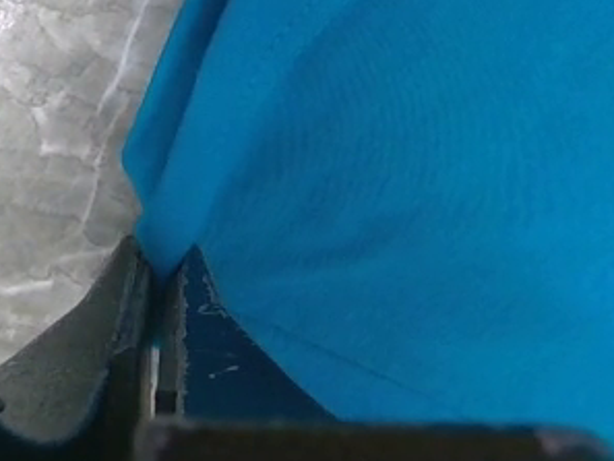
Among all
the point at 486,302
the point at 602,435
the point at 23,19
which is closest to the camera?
the point at 23,19

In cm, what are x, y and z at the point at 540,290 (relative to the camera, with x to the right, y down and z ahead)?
(4.6, 1.2, 17.1)

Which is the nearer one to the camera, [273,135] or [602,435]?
[273,135]

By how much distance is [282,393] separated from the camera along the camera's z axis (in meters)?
0.083

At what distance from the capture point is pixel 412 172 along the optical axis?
0.495ft

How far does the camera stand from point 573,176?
15.8cm

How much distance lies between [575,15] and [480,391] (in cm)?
8.3

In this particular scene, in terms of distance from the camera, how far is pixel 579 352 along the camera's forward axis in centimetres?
18.2

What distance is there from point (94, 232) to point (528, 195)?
81 millimetres

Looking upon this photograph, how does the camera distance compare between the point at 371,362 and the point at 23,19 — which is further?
the point at 371,362

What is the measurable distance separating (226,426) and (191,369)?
54 millimetres

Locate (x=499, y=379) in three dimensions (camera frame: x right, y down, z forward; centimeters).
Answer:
(4.0, 3.1, 18.2)

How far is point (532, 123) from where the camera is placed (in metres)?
0.150

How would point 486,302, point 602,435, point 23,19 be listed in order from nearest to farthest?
point 23,19
point 486,302
point 602,435

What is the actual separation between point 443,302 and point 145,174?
6.7 cm

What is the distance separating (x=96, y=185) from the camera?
142 mm

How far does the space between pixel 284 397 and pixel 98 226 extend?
76 millimetres

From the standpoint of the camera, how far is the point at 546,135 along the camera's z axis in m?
0.152

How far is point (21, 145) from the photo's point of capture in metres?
0.136

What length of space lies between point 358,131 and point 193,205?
32mm

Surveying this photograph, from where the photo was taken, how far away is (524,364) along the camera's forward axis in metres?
0.181

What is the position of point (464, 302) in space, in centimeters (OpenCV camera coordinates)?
(3.1, 1.4, 17.0)

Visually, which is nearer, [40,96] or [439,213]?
[40,96]
